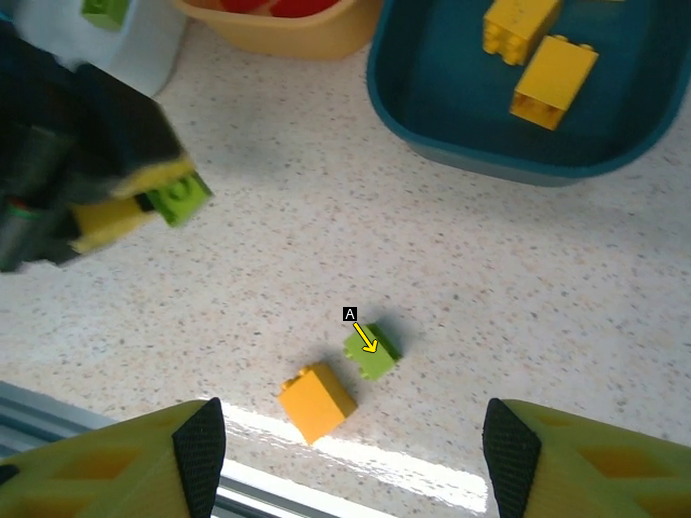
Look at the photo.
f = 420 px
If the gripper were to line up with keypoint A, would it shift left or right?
right
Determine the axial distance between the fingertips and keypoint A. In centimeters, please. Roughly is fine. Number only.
15
